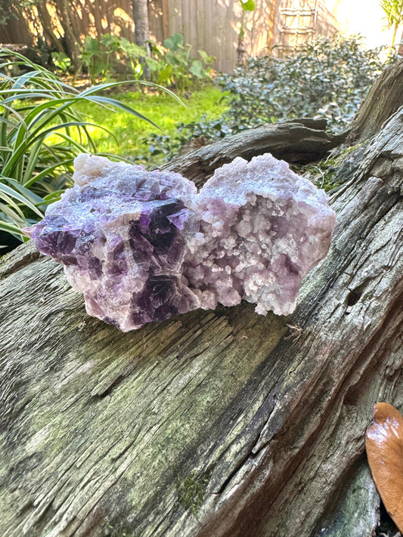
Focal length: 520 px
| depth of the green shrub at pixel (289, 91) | 93.2 inches |
